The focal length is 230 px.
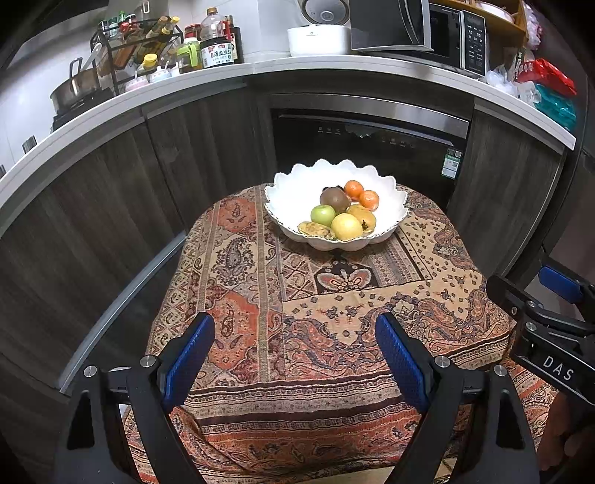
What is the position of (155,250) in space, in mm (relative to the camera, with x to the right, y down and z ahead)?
(-350, -7, 503)

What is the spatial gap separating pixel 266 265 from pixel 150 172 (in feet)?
1.12

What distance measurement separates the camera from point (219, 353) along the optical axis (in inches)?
11.24

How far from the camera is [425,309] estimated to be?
0.31m

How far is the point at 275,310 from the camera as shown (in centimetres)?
33.5

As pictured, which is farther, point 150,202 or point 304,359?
point 150,202

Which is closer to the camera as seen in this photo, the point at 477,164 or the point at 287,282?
the point at 287,282

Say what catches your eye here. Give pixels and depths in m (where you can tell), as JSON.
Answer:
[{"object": "brown kiwi", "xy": [334, 198], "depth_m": 0.444}, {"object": "patterned cloth", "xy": [334, 317], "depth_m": 0.320}, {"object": "rice cooker", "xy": [319, 33]}, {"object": "rack", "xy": [144, 41]}, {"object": "built-in dishwasher", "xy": [367, 148], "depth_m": 0.588}, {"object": "green apple", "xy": [322, 215], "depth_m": 0.415}]

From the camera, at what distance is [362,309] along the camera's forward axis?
1.062ft

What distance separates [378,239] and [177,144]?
1.611ft

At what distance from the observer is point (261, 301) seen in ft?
1.14

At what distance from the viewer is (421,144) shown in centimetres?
49.3

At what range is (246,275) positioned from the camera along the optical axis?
0.39 meters

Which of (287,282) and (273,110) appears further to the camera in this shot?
(273,110)

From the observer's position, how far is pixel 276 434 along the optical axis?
206 mm

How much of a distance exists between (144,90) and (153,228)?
32.6 centimetres

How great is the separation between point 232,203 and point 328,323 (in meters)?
0.38

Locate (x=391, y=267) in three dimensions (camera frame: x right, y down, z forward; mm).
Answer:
(170, 26, 375)
